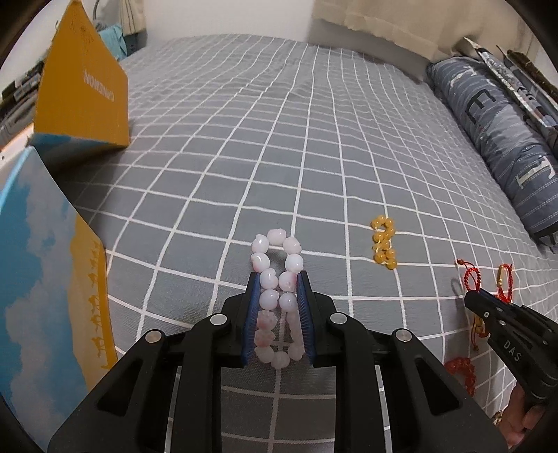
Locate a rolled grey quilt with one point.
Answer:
[506, 139]

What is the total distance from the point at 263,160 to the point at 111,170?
195 mm

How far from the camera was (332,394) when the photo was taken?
0.108 metres

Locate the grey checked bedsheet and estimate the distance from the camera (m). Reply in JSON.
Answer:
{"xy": [244, 146], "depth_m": 0.251}

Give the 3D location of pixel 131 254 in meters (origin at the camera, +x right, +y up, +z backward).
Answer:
(-0.122, -0.022, -0.148)

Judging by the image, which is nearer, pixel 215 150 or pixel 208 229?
pixel 208 229

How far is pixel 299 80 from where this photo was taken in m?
0.458

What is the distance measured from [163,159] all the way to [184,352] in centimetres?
23.0

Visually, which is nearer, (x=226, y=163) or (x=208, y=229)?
(x=208, y=229)

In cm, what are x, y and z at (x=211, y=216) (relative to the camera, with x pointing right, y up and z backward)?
(-5.7, 1.1, -18.2)

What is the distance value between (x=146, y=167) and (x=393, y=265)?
0.280 m

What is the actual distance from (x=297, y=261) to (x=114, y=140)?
25.1 centimetres

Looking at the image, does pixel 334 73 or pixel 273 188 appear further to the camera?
pixel 334 73

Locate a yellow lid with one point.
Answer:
(84, 87)

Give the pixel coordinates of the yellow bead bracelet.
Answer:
(384, 244)

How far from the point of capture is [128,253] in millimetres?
148

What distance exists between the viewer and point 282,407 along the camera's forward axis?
10.2 centimetres

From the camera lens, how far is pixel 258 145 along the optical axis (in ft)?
0.843

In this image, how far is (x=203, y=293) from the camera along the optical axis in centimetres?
14.1

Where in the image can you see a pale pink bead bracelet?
(276, 272)

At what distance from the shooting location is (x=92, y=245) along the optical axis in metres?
0.123

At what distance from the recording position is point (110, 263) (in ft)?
0.459
